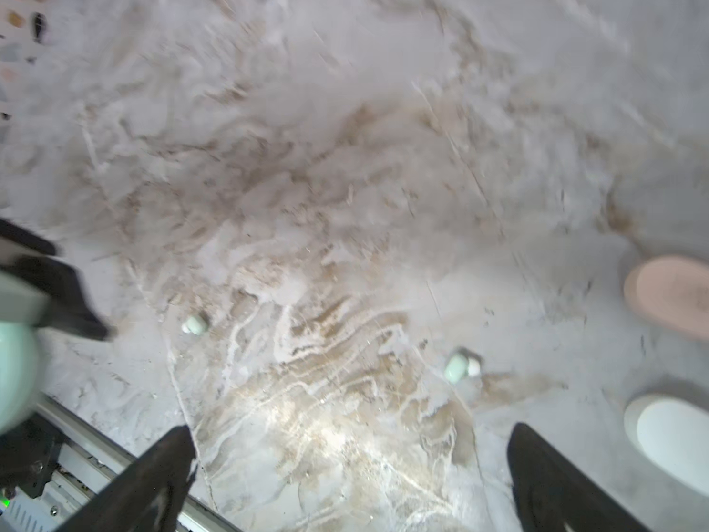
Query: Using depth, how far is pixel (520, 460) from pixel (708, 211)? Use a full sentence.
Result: The distance from pixel (520, 460) to pixel (708, 211) is 258 millimetres.
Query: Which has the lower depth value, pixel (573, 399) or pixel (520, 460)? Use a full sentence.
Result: Out of pixel (573, 399) and pixel (520, 460), closest to the camera is pixel (520, 460).
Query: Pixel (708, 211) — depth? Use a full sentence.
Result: The z-distance from the camera to pixel (708, 211) is 225 millimetres.
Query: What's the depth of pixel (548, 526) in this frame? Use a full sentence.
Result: The camera is separated from pixel (548, 526) by 80 millimetres.
